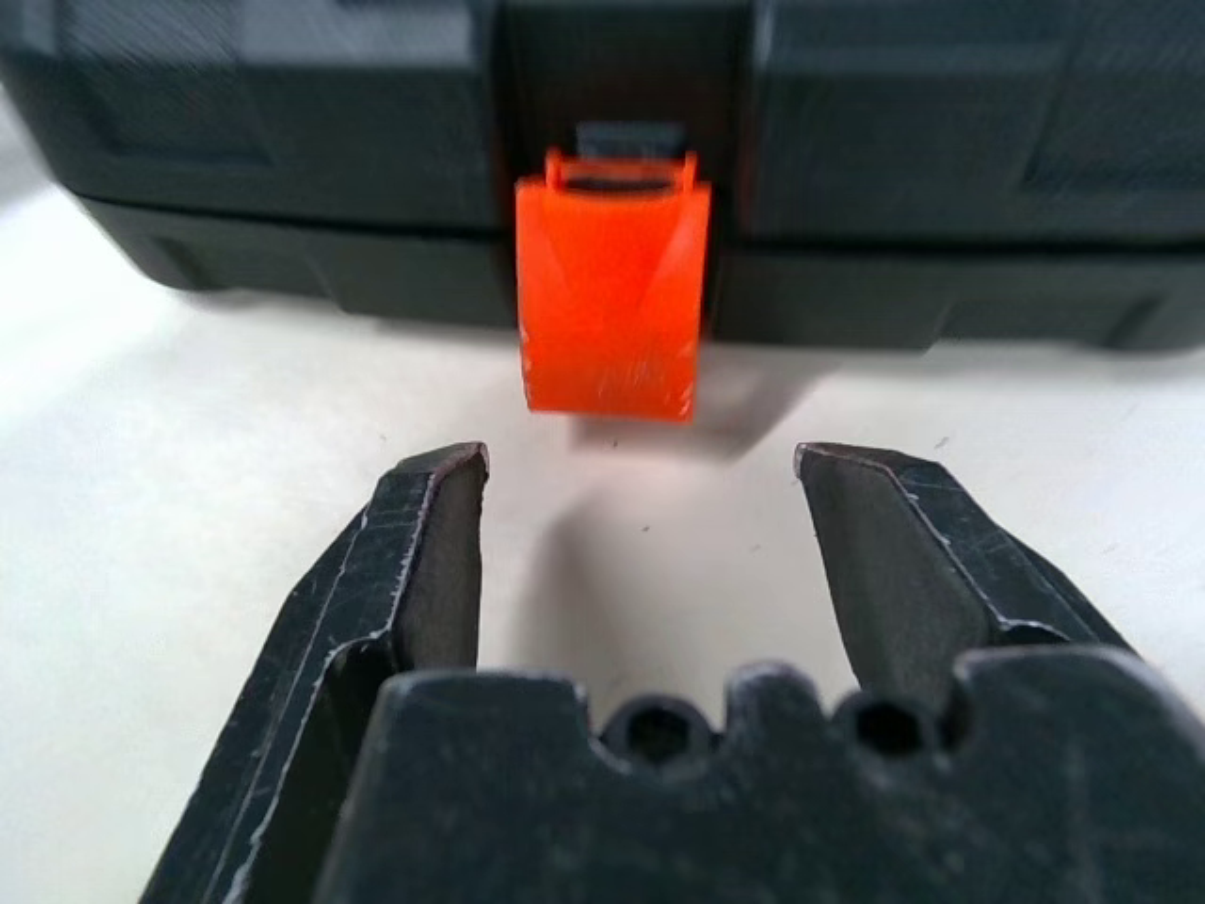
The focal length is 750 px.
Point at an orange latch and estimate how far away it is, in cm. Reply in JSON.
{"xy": [612, 283], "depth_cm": 9.8}
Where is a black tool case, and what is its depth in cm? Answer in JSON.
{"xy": [754, 132], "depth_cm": 9.4}
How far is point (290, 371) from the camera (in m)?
0.147
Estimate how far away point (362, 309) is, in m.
0.142
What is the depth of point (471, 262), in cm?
11.7
